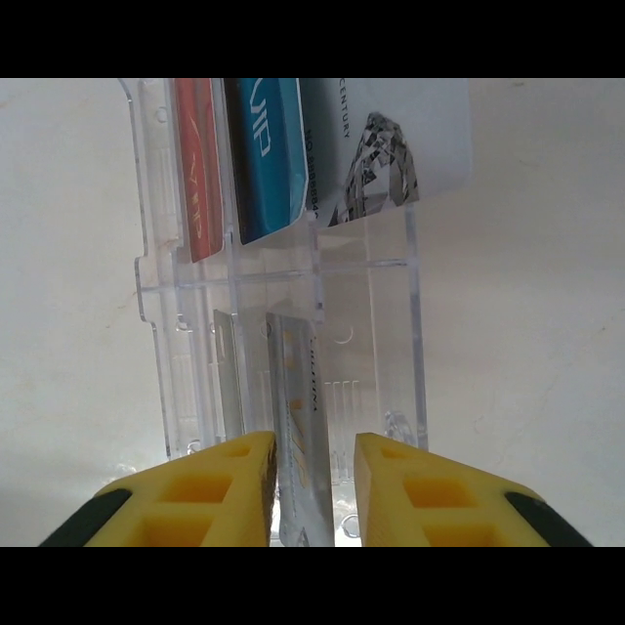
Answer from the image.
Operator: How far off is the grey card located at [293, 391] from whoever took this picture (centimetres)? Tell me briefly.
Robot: 10.8 cm, roughly.
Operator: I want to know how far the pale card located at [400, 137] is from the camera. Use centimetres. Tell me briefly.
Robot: Approximately 7.8 cm.
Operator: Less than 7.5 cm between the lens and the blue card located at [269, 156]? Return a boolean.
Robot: false
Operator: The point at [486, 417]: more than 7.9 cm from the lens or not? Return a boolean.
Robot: true
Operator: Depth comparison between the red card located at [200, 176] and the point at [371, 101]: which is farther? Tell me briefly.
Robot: The red card located at [200, 176] is deeper.
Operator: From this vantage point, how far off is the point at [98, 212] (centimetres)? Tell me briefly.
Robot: It's roughly 18.3 cm from the lens.
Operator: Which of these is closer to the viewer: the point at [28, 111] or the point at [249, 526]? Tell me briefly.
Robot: Looks like the point at [249, 526].
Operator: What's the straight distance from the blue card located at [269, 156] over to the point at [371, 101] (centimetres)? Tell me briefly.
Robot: I get 3.1 cm.
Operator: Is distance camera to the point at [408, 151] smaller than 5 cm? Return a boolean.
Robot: false
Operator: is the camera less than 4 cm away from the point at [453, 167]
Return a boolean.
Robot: false
